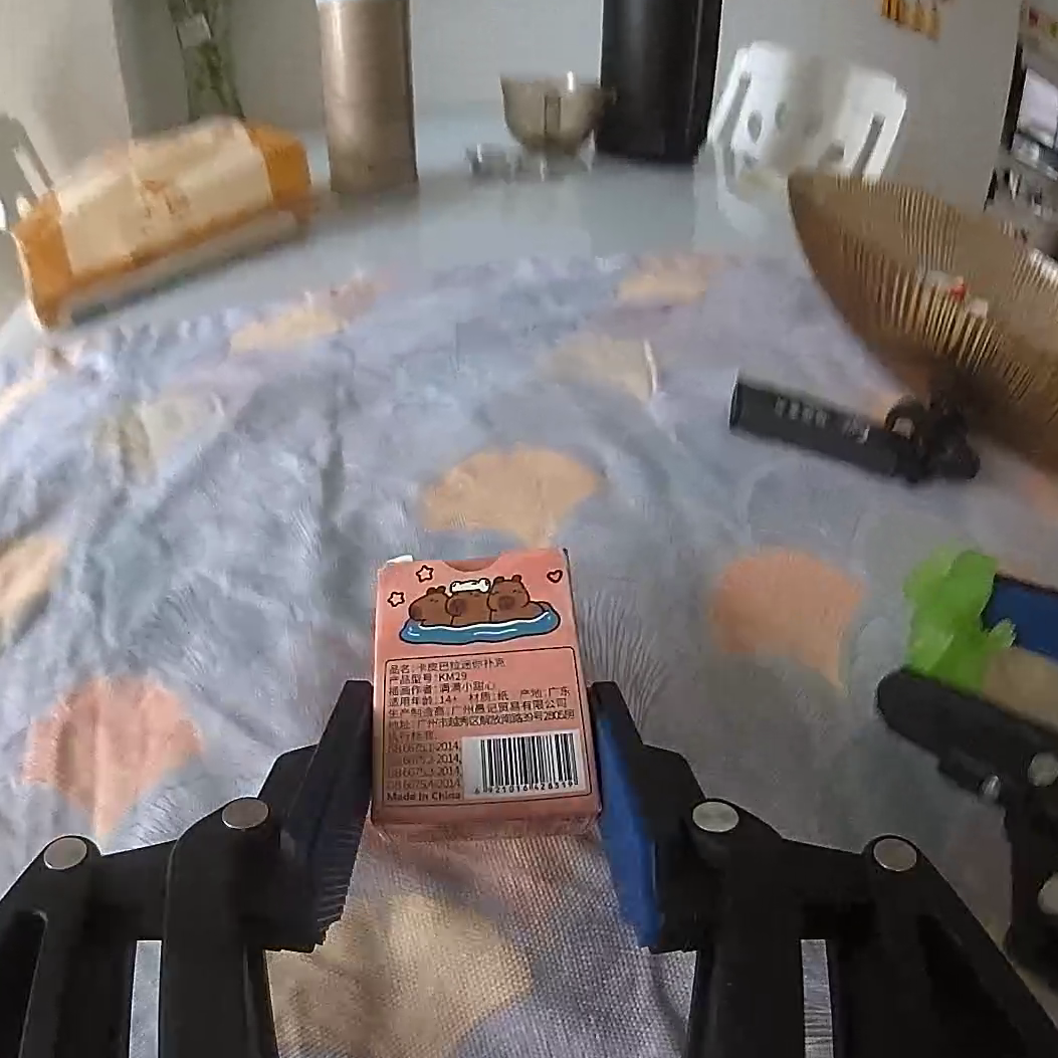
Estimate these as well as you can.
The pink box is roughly 0.04m across.
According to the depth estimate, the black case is 0.21m from the camera.
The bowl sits 0.16m from the camera.
